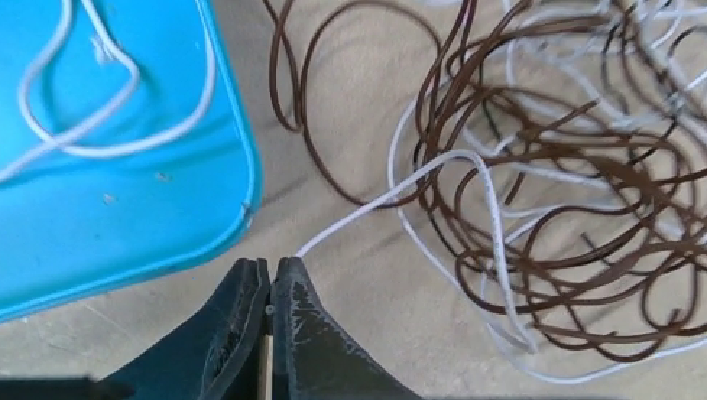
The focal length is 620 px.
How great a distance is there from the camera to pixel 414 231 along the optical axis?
8.19 inches

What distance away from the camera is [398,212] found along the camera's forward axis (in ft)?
0.681

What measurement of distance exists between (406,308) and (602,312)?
68 millimetres

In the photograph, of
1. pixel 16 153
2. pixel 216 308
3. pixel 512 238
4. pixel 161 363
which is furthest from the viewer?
pixel 512 238

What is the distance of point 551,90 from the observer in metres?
0.221

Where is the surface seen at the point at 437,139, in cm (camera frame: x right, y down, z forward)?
(2.7, -2.0, 20.8)

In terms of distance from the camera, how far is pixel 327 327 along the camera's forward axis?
0.325 ft

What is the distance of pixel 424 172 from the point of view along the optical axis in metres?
0.205

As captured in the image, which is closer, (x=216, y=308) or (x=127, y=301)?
(x=216, y=308)

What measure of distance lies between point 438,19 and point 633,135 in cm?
7.9

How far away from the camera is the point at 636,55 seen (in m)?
0.228

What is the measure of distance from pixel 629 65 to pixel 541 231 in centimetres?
7.0

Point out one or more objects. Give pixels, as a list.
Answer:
- white strand (379, 197)
- cables (580, 178)

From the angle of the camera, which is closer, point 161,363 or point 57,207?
point 161,363

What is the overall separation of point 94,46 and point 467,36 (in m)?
0.125

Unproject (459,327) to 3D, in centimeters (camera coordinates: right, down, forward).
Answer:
(3.4, 4.1, 20.9)

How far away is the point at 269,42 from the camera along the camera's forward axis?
0.669 feet

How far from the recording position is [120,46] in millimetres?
193
